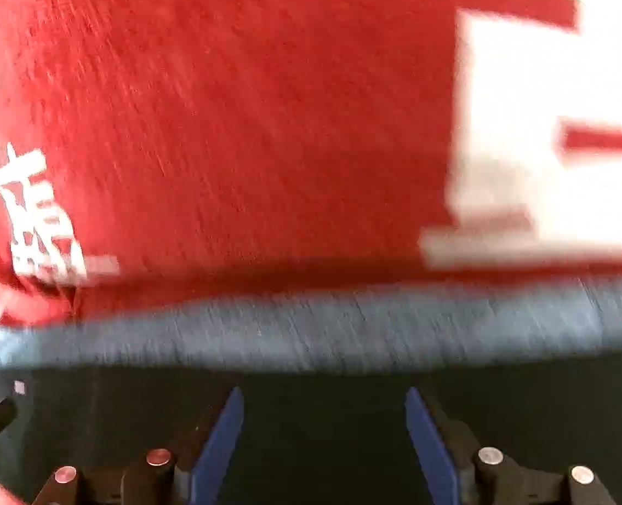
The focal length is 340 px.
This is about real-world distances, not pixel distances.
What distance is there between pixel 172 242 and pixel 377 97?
5.23 inches

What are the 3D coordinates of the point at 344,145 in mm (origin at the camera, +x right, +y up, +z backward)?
(13, 44, -132)

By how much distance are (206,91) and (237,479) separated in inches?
6.74

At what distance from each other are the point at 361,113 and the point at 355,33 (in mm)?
33

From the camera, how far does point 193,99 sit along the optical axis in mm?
122

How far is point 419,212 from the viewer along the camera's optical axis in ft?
0.495

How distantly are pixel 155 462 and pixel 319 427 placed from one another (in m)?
0.094

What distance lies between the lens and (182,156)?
14.1 centimetres

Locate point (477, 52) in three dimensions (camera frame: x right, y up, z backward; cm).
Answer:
(6.0, 7.7, -9.8)

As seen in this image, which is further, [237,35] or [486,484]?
[237,35]

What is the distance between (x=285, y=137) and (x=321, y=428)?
0.426 feet

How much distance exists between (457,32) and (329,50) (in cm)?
4.7

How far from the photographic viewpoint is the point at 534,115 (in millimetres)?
110

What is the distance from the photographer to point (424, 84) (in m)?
0.111

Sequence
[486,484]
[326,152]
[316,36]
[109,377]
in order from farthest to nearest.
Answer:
[109,377], [326,152], [316,36], [486,484]

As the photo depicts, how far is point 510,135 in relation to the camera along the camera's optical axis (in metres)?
0.118

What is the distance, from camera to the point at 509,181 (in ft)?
0.435

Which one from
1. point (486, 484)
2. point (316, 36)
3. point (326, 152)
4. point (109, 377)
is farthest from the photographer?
point (109, 377)

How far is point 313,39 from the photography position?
10.3cm

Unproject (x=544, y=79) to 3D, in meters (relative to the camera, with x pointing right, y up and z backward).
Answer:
(0.091, 0.074, -0.098)

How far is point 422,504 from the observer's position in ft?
0.355

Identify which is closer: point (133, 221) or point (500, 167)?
point (500, 167)

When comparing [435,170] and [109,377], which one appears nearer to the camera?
[435,170]
